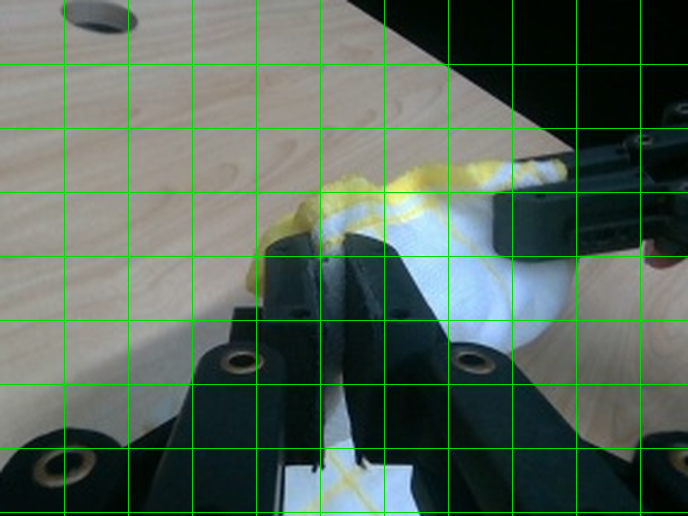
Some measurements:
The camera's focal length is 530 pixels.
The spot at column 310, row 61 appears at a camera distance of 396 millimeters.
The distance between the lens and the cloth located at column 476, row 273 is 150 millimeters.
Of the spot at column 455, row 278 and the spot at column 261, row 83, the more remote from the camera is the spot at column 261, row 83.
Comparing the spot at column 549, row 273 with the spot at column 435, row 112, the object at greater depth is the spot at column 435, row 112.
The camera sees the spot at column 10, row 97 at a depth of 255 millimeters.
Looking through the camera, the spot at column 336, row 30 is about 452 millimeters away.
